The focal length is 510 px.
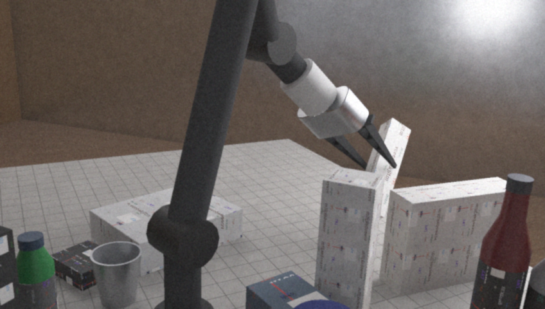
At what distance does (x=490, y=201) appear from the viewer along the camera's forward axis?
794 millimetres

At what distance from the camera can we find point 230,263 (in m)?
0.855

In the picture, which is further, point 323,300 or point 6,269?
point 323,300

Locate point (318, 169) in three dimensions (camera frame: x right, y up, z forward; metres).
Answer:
(0.121, -0.040, 1.339)

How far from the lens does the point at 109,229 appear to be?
0.850 m

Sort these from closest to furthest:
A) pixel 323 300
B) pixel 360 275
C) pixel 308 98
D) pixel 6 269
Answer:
1. pixel 6 269
2. pixel 323 300
3. pixel 360 275
4. pixel 308 98

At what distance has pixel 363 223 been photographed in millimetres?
635

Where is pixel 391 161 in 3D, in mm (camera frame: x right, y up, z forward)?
(209, -13, 898)

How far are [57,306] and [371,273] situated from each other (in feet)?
1.384

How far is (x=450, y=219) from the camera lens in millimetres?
774

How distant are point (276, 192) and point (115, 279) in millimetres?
529

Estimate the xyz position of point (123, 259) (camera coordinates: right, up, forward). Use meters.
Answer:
(-0.222, -0.155, 0.756)

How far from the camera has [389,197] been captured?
2.583 ft

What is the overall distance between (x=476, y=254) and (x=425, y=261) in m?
0.102

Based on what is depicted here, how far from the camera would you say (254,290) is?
664 mm

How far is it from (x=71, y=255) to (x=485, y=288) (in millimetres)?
608

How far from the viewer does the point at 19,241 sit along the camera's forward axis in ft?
2.044

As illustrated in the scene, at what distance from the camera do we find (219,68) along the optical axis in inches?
23.16

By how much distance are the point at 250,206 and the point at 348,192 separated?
0.479 m

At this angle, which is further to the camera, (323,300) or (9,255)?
(323,300)

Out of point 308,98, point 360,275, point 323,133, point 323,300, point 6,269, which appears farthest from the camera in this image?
point 323,133

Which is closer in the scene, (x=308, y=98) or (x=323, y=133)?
(x=308, y=98)

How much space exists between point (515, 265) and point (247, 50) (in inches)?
18.41
